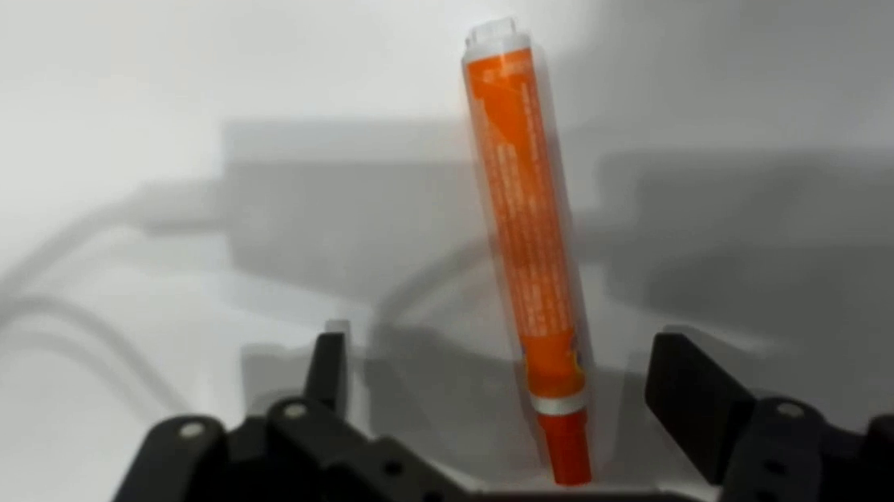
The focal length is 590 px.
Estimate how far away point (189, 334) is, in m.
0.184
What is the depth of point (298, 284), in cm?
17.8
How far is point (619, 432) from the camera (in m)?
0.192
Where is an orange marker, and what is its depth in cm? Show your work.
Pixel: (529, 224)
Endpoints: (499, 260), (566, 248)
Span in the image = sqrt((566 - 499)**2 + (260 - 248)**2) = 68 px
Real span ~ 1.8 cm
Distance = focal length * real span / span in the image = 590 * 1.8 / 68 = 15.6 cm
